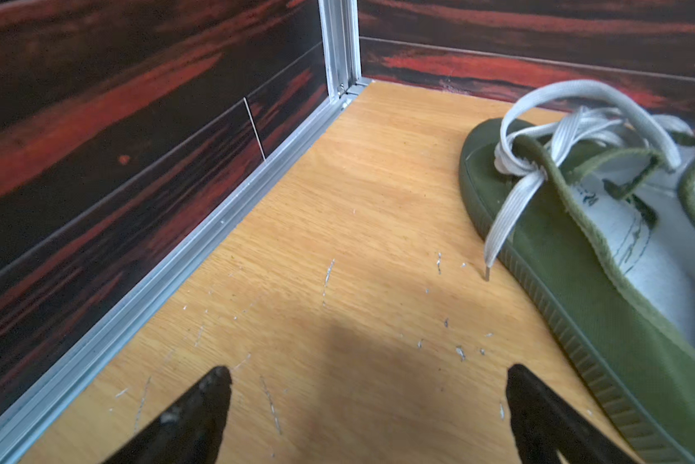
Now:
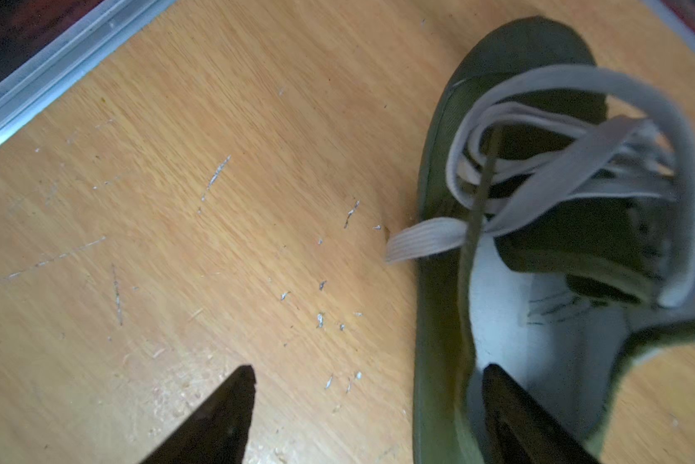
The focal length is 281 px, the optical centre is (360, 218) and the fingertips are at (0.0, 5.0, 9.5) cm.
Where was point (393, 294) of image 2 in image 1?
[506, 307]
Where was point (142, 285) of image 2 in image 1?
[292, 385]
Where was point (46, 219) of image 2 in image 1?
[196, 359]
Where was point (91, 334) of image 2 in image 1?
[253, 457]
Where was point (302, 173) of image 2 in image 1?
[390, 250]
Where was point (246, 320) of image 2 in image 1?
[396, 379]
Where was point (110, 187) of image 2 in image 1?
[248, 313]
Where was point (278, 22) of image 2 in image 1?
[337, 179]
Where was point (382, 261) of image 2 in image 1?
[481, 285]
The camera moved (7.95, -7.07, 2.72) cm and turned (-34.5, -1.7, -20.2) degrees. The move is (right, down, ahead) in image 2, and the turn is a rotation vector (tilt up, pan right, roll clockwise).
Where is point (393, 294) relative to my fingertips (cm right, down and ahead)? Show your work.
In image 1: (506, 307)
Lens distortion: small
Without the rotation = (506, 307) rotated by (34.5, 1.7, 20.2) degrees = (500, 182)
Shift in y = 182 - 294 = -112 px
Pixels from centre = 182 - 218 = -36 px
Depth = (focal length · move down - pixels from centre · move ahead) / shift = (281 · (-7.07) - (-36) · 2.72) / (-112) = (-1986.67 - (-97.92)) / (-112) = -1888.75 / (-112) = 16.9 cm
Right of the camera ≈ 2.0 cm
Down from the camera ≈ 4.3 cm
Offset = (right, down, depth) - fingertips = (2.0, 4.3, 16.9) - (0.0, 5.0, 9.5) = (2.0, -0.7, 7.4) cm
Is that point where the fingertips would close? no
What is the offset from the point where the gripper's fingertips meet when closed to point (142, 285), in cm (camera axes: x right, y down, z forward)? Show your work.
In image 1: (292, 385)
Lens distortion: small
Without the rotation = (292, 385) rotated by (34.5, 1.7, 20.2) degrees = (289, 175)
Shift in x = 289 - 142 = 147 px
Pixels from centre = 289 - 360 = -71 px
Depth = (focal length · move right - pixels from centre · move ahead) / shift = (281 · 7.95 - (-71) · 2.72) / 147 = (2233.95 - (-193.12)) / 147 = 2427.07 / 147 = 16.5 cm
Right of the camera ≈ -12.9 cm
Down from the camera ≈ 3.7 cm
Offset = (right, down, depth) - fingertips = (-12.9, 3.7, 16.5) - (0.0, 5.0, 9.5) = (-12.9, -1.3, 7.0) cm
Is that point where the fingertips would close? no
